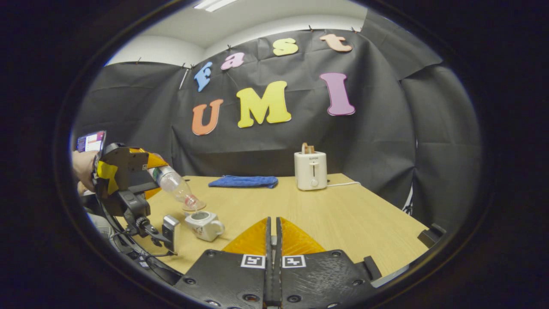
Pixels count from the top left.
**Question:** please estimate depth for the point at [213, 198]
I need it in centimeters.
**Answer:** 48.8

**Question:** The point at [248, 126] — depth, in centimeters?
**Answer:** 83.4

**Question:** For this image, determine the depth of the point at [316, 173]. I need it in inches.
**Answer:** 20.4

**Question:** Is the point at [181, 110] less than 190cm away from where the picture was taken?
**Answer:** yes

